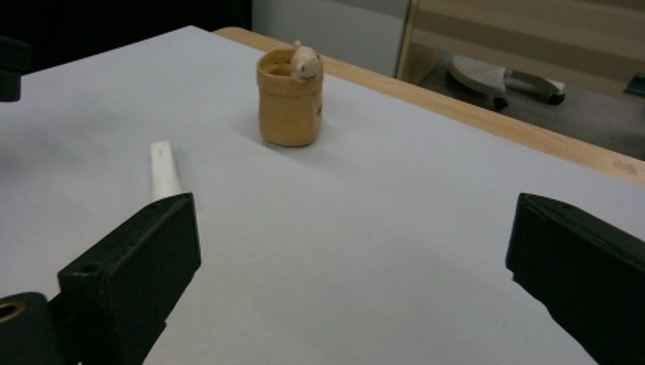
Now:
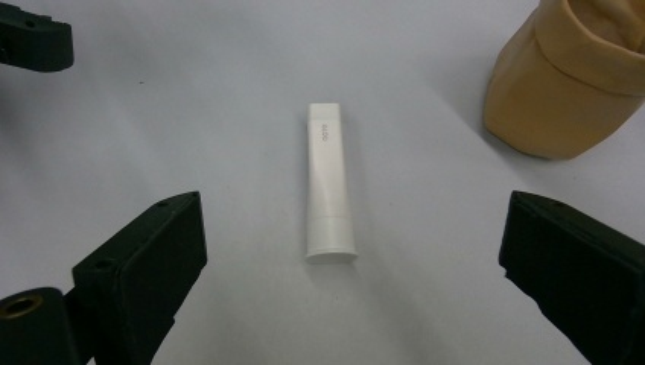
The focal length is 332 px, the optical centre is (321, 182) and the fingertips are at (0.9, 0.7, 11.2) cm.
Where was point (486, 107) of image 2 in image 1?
[261, 130]
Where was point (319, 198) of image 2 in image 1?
[158, 189]
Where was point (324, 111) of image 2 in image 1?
[160, 145]
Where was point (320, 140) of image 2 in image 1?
[157, 157]
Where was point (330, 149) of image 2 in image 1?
[164, 160]
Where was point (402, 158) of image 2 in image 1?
[218, 165]
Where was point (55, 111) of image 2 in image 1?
out of view
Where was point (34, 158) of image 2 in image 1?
out of view
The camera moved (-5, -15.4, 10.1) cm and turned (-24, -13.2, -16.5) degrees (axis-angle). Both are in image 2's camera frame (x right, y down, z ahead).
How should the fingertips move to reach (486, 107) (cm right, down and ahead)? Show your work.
Match in image 1: (261, 130)
Lens distortion: small
Corrected for the turn = (261, 130) rotated by (24, 13.2, 16.5) degrees = (377, -37)
Disparity in y = -37 − 107 = -144 px
Pixels from centre = -37 − 182 = -219 px
Depth = (focal length × move down − pixels from centre × move ahead) ÷ disparity = (332 × (-15.4) − (-219) × 10.1) ÷ (-144) = (-5112.8 − (-2211.9)) ÷ (-144) = -2900.9 ÷ (-144) = 20.1 cm
Right of the camera = (x − centre x) × depth ÷ focal length = (486 − 321) × 20.1 ÷ 332 = 10.0 cm
Down from the camera = (y − centre y) × depth ÷ focal length = (107 − 182) × 20.1 ÷ 332 = -4.5 cm
From the fingertips = (right, down, depth) − fingertips = (10.0, -4.5, 20.1) − (0.9, 0.7, 11.2) = (9.1, -5.2, 8.9) cm
If I closed now, would that point be between the fingertips? no
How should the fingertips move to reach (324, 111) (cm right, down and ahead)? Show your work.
Match in image 1: (160, 145)
Lens distortion: small
Corrected for the turn = (160, 145) rotated by (24, 13.2, 16.5) degrees = (267, -41)
Disparity in y = -41 − 111 = -152 px
Pixels from centre = -41 − 182 = -223 px
Depth = (focal length × move down − pixels from centre × move ahead) ÷ disparity = (332 × (-15.4) − (-223) × 10.1) ÷ (-152) = (-5112.8 − (-2252.3)) ÷ (-152) = -2860.5 ÷ (-152) = 18.8 cm
Right of the camera = (x − centre x) × depth ÷ focal length = (324 − 321) × 18.8 ÷ 332 = 0.2 cm
Down from the camera = (y − centre y) × depth ÷ focal length = (111 − 182) × 18.8 ÷ 332 = -4.0 cm
From the fingertips = (right, down, depth) − fingertips = (0.2, -4.0, 18.8) − (0.9, 0.7, 11.2) = (-0.7, -4.7, 7.6) cm
If I closed now, would that point be between the fingertips? no
